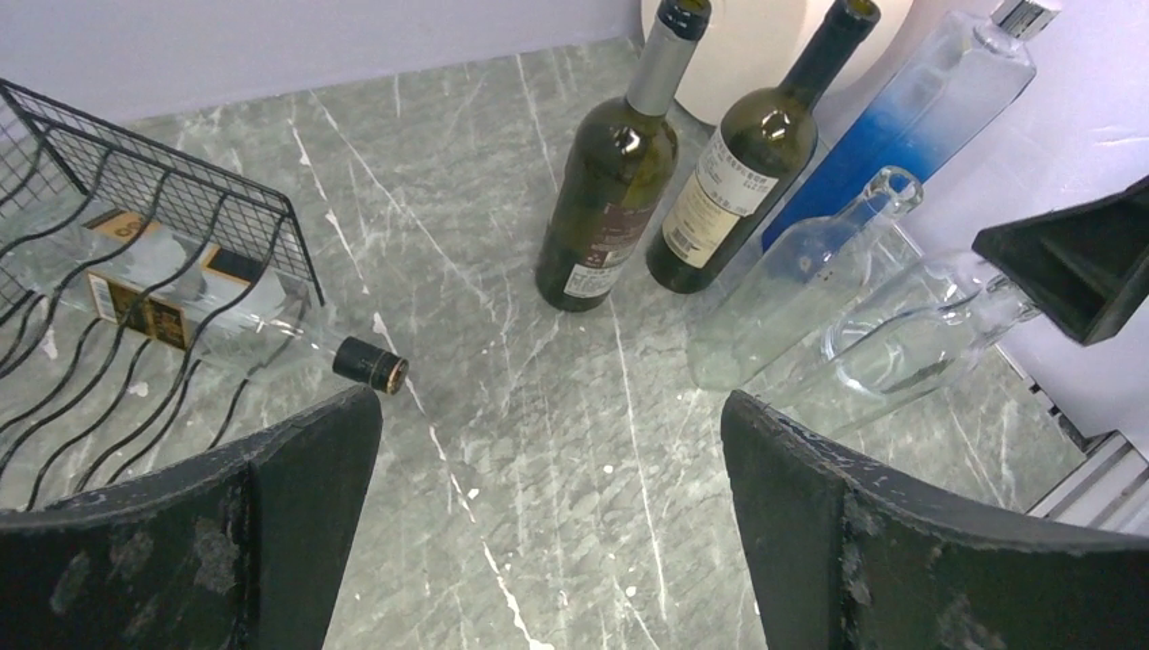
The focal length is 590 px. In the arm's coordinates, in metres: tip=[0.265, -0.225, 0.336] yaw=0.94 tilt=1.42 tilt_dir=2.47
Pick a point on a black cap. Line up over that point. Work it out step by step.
Black cap: pixel (365, 364)
Going straight down, the gripper lands at: (452, 571)
Gap right in the picture ≈ -0.081 m
Gap up in the picture ≈ 0.126 m
Picture right, in the arm's axes = (cos(yaw), sin(yaw)) = (cos(0.94), sin(0.94)) = (0.590, 0.808)
Picture up, in the arm's axes = (-sin(yaw), cos(yaw)) = (-0.808, 0.590)
Move = gap right × picture right + gap up × picture up = -0.081 × (0.590, 0.808) + 0.126 × (-0.808, 0.590) = (-0.150, 0.009) m
Goal = tip + move = (0.265, -0.225) + (-0.150, 0.009) = (0.115, -0.216) m
Distance to move = √((-0.150)² + 0.009²) = 0.150 m
Lined up before moving (within 0.02 m)? 0.150 ≥ 0.02, so no
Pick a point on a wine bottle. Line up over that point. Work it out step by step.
Wine bottle: pixel (264, 335)
Going straight down, the gripper lands at: (452, 571)
Gap right in the picture ≈ -0.163 m
Gap up in the picture ≈ 0.159 m
Picture right, in the arm's axes = (cos(yaw), sin(yaw)) = (cos(0.94), sin(0.94)) = (0.590, 0.808)
Picture up, in the arm's axes = (-sin(yaw), cos(yaw)) = (-0.808, 0.590)
Move = gap right × picture right + gap up × picture up = -0.163 × (0.590, 0.808) + 0.159 × (-0.808, 0.590) = (-0.225, -0.038) m
Goal = tip + move = (0.265, -0.225) + (-0.225, -0.038) = (0.040, -0.263) m
Distance to move = √((-0.225)² + (-0.038)²) = 0.228 m
Lined up before moving (within 0.02 m)? 0.228 ≥ 0.02, so no
